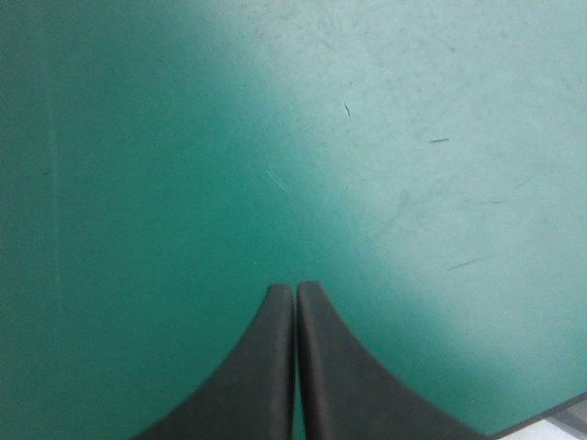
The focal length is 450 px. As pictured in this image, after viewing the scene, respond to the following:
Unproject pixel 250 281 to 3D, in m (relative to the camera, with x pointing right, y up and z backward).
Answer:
(-0.020, -0.044, -0.236)

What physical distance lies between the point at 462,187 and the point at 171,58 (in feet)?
0.613

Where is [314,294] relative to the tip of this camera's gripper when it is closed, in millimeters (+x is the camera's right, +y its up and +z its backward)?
(4, 9, 13)

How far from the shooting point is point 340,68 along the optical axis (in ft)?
0.823

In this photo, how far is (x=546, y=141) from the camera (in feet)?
0.706

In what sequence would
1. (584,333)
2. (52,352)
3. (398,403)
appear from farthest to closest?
(52,352)
(584,333)
(398,403)

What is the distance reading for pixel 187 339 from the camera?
237mm

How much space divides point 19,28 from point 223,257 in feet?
0.743

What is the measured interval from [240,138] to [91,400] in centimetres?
16.1

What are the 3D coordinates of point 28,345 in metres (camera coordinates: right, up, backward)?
(-0.148, -0.084, -0.260)

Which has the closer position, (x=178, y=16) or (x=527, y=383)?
(x=527, y=383)

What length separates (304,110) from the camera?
0.251 metres

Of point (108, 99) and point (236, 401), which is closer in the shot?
point (236, 401)

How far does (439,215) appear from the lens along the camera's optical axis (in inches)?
8.64

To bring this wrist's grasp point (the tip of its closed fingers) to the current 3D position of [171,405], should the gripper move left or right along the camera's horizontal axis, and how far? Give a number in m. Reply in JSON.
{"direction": "left", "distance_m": 0.061}

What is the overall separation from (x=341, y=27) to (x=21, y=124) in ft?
0.701

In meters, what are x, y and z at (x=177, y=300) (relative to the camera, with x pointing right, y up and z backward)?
(-0.060, -0.055, -0.243)

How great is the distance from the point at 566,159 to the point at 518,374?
0.099 meters

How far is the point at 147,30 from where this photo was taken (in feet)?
0.954

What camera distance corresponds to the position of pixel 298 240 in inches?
9.21

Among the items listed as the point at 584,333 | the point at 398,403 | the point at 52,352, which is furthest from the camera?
the point at 52,352

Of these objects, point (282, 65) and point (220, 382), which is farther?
point (282, 65)

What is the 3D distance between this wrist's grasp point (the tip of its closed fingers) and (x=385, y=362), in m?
0.109

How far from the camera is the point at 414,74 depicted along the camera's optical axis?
0.785 ft

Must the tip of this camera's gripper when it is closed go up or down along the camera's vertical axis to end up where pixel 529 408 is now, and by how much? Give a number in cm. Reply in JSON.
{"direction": "down", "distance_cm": 5.7}

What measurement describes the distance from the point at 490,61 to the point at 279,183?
0.406 feet

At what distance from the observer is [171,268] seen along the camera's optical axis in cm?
24.9
